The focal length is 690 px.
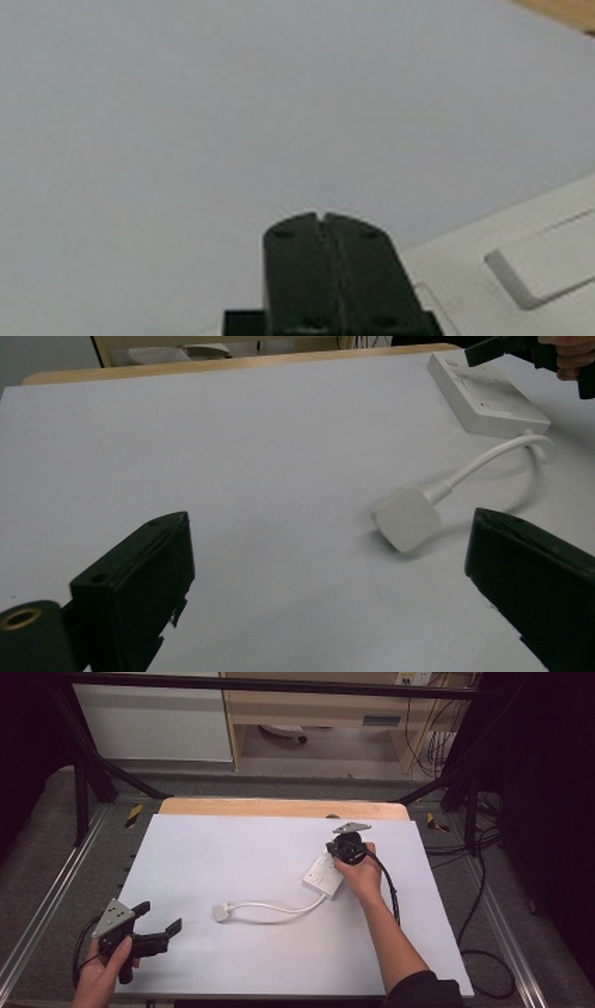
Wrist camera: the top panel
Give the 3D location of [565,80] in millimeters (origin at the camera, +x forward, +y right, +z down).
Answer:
(213, 79, -26)

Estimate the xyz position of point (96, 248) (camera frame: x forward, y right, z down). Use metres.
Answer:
(0.163, -0.049, 0.020)

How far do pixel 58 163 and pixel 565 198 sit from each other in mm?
124

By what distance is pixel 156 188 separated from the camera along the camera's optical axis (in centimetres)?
17.6

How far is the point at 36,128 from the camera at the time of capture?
0.185 metres

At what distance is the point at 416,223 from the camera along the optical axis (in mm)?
175

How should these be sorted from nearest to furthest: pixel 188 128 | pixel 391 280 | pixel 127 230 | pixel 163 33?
pixel 391 280 → pixel 127 230 → pixel 188 128 → pixel 163 33

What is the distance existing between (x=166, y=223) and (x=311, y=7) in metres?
0.093

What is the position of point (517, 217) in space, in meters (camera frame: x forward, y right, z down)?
(0.149, 0.047, 0.011)

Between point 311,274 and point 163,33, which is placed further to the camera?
point 163,33

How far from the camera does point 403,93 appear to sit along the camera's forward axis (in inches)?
8.02

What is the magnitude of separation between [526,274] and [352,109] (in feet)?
0.252

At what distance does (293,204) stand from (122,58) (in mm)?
71

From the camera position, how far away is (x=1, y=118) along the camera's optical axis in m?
0.186

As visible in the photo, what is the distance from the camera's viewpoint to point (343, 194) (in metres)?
0.179

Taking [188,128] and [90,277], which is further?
[188,128]

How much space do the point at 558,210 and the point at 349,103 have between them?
0.229 ft

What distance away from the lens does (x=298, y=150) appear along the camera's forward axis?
187 millimetres

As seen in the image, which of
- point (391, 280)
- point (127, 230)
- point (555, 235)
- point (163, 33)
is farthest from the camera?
point (163, 33)

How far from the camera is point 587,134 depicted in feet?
0.654

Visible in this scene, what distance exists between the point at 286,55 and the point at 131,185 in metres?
0.065

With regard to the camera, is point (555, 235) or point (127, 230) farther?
point (127, 230)

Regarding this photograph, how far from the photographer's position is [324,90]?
20.2cm
